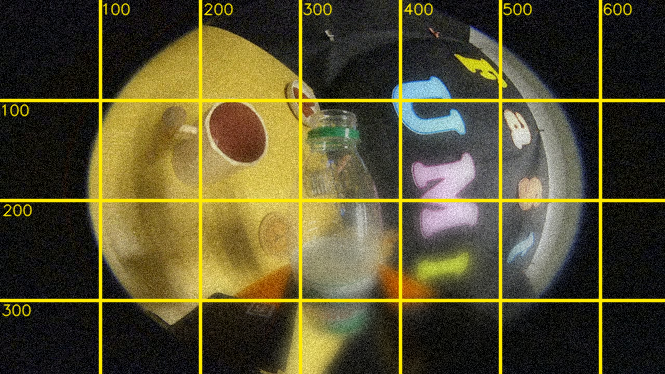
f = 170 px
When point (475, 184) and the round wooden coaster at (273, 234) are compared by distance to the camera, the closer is the round wooden coaster at (273, 234).
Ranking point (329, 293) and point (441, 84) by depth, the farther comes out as point (441, 84).
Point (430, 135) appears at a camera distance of 22.1 inches.
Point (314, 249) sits 3.7 inches from the camera.
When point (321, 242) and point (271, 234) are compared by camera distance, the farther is point (271, 234).
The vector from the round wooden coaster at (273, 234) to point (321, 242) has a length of 9.8 inches.
